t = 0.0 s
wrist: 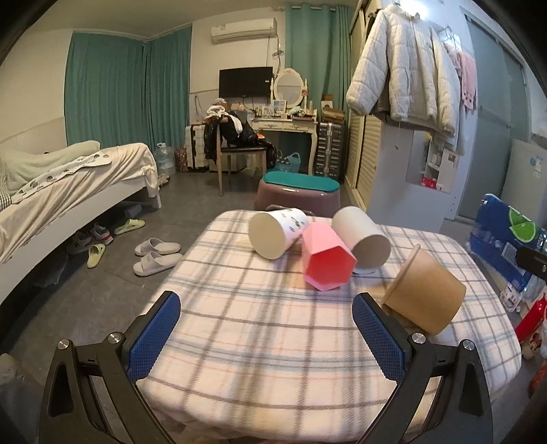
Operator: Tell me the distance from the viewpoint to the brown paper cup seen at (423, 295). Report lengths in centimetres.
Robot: The brown paper cup seen at (423, 295) appears at a camera distance of 16.9 centimetres.
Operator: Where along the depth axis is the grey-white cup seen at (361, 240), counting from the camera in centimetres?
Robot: Relative to the camera, the grey-white cup seen at (361, 240) sits at a depth of 25.7 centimetres.
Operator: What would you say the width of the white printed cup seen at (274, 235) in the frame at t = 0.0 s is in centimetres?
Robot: The physical width of the white printed cup seen at (274, 235) in the frame at t = 0.0 s comes out to 9.2 centimetres.
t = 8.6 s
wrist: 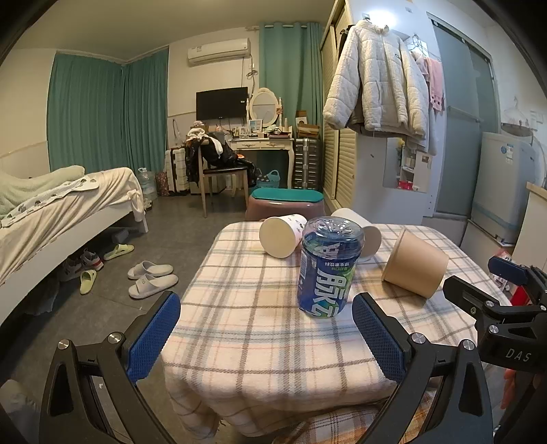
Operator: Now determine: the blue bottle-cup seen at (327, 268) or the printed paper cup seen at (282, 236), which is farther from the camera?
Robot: In this photo, of the blue bottle-cup seen at (327, 268) and the printed paper cup seen at (282, 236), the more distant one is the printed paper cup.
